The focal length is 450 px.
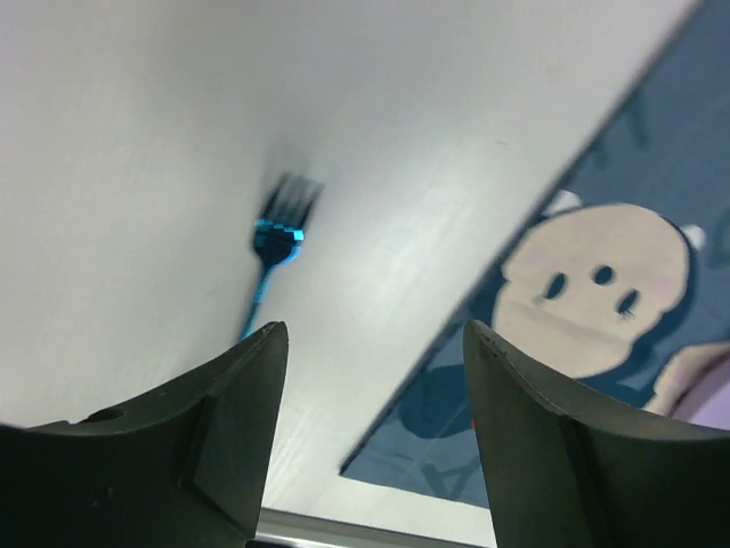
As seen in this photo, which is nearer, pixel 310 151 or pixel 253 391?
pixel 253 391

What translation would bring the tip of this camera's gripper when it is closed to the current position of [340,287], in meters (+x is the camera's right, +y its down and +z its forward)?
(-0.018, -0.012, 0.098)

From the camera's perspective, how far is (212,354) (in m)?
0.25

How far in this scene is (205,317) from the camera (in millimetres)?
242

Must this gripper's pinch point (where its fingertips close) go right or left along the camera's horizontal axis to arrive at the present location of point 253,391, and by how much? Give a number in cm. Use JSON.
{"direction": "left", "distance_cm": 3.0}

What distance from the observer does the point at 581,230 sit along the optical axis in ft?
0.83

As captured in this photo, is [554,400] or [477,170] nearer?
[554,400]

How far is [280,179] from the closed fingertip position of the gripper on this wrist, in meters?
0.10

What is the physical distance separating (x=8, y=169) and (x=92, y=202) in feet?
0.11

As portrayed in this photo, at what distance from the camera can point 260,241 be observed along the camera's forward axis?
22.5cm

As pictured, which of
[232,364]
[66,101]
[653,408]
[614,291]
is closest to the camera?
[232,364]

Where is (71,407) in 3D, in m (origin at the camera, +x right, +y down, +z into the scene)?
(-0.173, 0.076, 0.254)

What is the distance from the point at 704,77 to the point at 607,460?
25.0 cm

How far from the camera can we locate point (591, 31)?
0.668 ft

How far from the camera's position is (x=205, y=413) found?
8.0cm

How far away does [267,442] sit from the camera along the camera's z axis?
122mm

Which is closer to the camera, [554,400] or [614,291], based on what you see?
[554,400]

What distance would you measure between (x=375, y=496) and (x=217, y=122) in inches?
11.47

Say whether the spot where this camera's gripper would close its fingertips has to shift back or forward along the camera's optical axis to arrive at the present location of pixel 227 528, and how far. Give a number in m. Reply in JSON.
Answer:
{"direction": "back", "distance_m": 0.058}

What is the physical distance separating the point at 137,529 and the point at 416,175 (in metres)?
0.19

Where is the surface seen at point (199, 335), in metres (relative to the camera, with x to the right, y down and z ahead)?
(-0.095, 0.033, 0.246)

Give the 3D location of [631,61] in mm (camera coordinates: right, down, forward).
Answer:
(126, -103, 213)

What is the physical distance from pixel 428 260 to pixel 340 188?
0.07 meters

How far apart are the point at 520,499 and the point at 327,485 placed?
270mm

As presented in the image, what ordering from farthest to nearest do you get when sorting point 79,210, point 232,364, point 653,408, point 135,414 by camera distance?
1. point 653,408
2. point 79,210
3. point 232,364
4. point 135,414

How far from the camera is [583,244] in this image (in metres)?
0.26

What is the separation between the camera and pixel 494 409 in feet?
0.36
